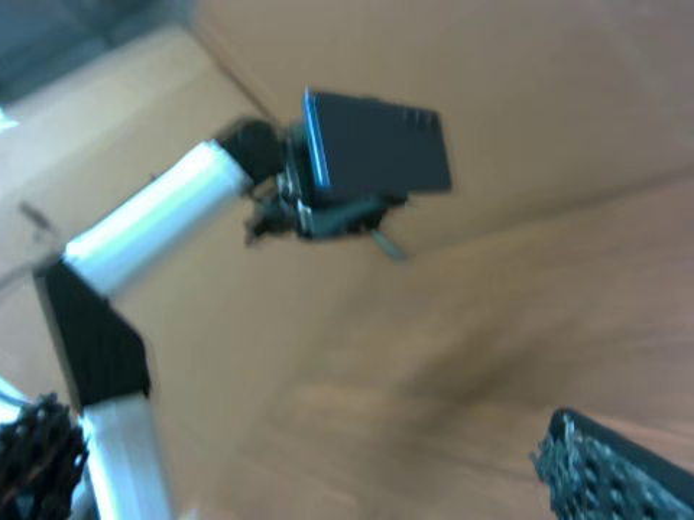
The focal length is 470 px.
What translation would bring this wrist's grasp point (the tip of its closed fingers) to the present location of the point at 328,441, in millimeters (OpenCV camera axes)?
(-25, 266, 682)

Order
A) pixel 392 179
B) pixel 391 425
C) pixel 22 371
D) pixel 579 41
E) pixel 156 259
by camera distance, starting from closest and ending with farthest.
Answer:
pixel 392 179 → pixel 156 259 → pixel 579 41 → pixel 391 425 → pixel 22 371

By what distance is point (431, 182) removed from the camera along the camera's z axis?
389mm

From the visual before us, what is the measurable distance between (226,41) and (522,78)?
2.228 feet

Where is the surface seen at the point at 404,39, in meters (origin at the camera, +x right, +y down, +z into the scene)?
(0.089, -0.346, 0.739)

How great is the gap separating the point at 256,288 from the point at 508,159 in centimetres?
60.8

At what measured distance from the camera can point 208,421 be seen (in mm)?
980

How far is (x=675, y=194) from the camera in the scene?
0.624m

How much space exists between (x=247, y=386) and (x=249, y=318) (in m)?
0.151

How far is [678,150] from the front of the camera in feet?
1.993

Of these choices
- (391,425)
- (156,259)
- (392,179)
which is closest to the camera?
(392,179)

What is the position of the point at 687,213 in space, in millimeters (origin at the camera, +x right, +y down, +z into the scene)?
(405, -56, 580)

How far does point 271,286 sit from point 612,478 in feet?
3.443

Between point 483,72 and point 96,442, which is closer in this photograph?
point 96,442

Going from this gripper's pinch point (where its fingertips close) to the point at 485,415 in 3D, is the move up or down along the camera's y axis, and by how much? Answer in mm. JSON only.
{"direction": "down", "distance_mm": 148}

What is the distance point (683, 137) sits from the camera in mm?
594

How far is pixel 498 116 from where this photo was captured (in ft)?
2.400

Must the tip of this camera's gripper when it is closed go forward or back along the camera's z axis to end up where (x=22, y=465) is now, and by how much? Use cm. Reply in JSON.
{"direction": "back", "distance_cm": 2.4}

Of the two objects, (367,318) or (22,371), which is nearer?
(22,371)

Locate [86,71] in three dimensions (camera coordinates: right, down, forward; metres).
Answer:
(-0.576, -0.416, 0.994)

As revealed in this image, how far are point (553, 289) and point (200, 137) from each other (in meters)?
0.828

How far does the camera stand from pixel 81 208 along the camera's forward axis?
0.941 metres

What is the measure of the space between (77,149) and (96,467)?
31.96 inches

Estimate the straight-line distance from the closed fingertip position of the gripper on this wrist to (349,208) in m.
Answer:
0.310

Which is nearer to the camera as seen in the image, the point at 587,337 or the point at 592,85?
the point at 587,337

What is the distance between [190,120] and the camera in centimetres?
108.4

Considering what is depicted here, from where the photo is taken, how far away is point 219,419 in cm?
99.1
